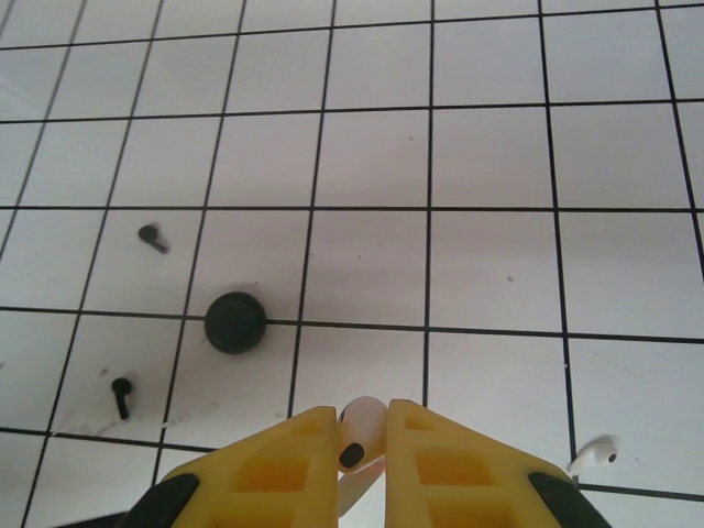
<question>Quick sanity check: pixel (36,63) more than 20cm out from the camera? Format: JSON</question>
<answer>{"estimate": true}</answer>
<question>Quick sanity check: pixel (537,86) more than 18cm out from the camera? Format: JSON</question>
<answer>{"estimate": true}</answer>
<question>Quick sanity check: pixel (20,66) more than 20cm out from the camera? Format: JSON</question>
<answer>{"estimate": true}</answer>
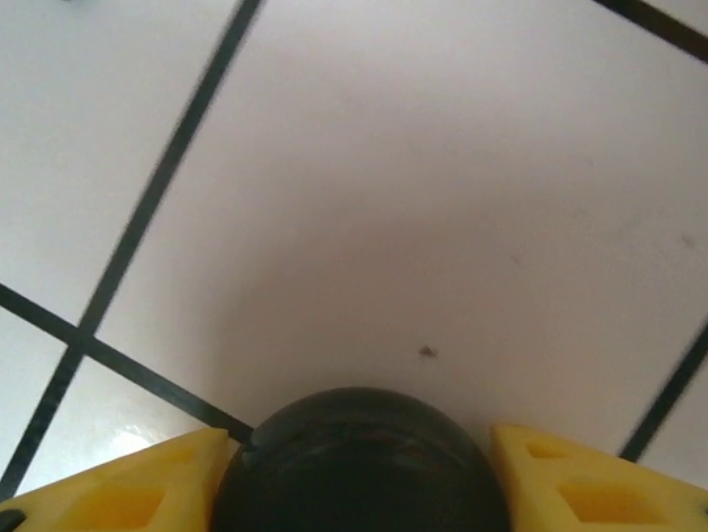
<question>Quick sanity check: pixel (144,408) more than 4.4cm out from the camera? Format: JSON</question>
<answer>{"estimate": true}</answer>
<question>Quick sanity check: pixel (343,455) more than 3cm out from the camera? Format: JSON</question>
<answer>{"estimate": true}</answer>
<question>Quick sanity check: pixel (295,387) more than 4cm out from the camera? Format: JSON</question>
<answer>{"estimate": true}</answer>
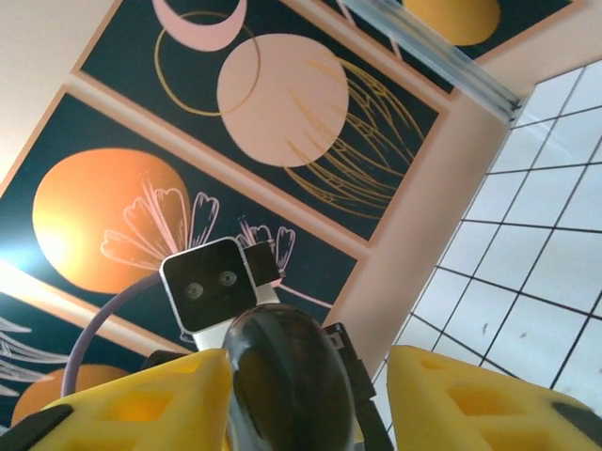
<question>Quick sanity check: pixel (257,117) more than 40cm out from the camera? Format: JSON</question>
<answer>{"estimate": true}</answer>
<question>Quick sanity check: pixel (398,52) more than 30cm out from the camera? Format: JSON</question>
<answer>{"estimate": true}</answer>
<question>Quick sanity check: pixel (166,409) more than 16cm out from the camera? Format: JSON</question>
<answer>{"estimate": false}</answer>
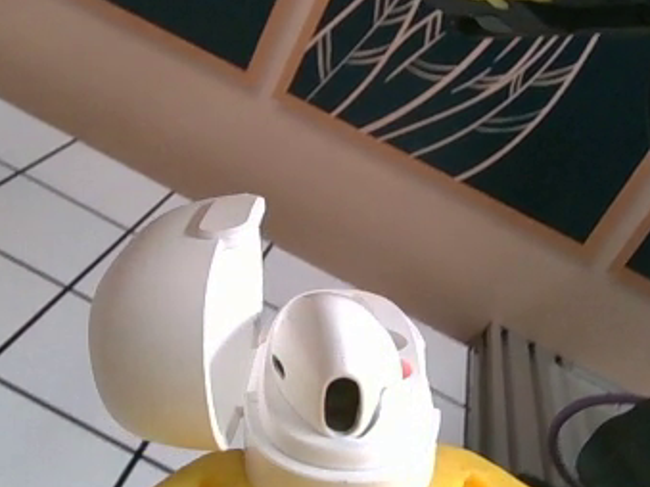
<question>Quick sanity check: pixel (395,135) more than 50cm out from the camera? Format: JSON</question>
<answer>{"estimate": true}</answer>
<question>Quick sanity check: pixel (0,265) more than 30cm out from the camera? Format: JSON</question>
<answer>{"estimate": true}</answer>
<question>Quick sanity check: pixel (52,382) more than 30cm out from the camera? Format: JSON</question>
<answer>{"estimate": true}</answer>
